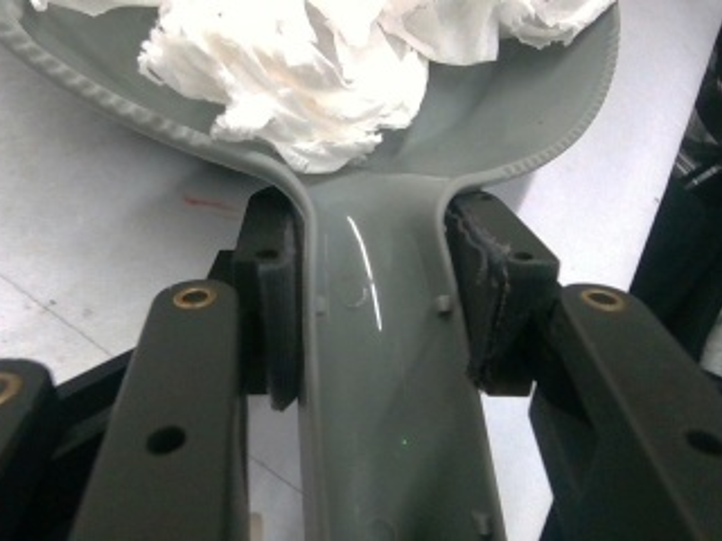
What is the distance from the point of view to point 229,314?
0.065m

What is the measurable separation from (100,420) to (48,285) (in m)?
0.053

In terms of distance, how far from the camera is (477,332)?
0.079m

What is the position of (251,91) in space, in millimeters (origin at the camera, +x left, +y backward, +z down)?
(19, -85, -32)

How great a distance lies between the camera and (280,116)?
8.7cm

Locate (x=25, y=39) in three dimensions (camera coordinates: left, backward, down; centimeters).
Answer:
(5.0, -7.0, -3.5)

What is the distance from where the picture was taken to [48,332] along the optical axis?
9.5cm

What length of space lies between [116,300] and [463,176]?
7.6 cm

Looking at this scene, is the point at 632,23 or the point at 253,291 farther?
the point at 632,23

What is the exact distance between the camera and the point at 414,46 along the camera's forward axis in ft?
0.355

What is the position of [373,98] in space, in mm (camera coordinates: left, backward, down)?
(-2, -96, -34)

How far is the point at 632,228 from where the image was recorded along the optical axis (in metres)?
0.173

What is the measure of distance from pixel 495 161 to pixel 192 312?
0.071m

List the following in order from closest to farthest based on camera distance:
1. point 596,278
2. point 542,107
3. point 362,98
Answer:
point 362,98
point 542,107
point 596,278

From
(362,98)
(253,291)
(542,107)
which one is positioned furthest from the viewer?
(542,107)

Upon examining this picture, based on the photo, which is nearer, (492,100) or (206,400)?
(206,400)

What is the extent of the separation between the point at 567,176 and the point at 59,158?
0.492 ft

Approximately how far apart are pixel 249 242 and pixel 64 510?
0.042 m

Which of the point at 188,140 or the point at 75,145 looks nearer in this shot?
the point at 188,140

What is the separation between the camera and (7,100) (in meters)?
0.104

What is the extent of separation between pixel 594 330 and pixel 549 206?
0.340 feet

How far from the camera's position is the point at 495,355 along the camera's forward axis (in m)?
0.076

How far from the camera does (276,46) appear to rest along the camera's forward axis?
0.278 feet
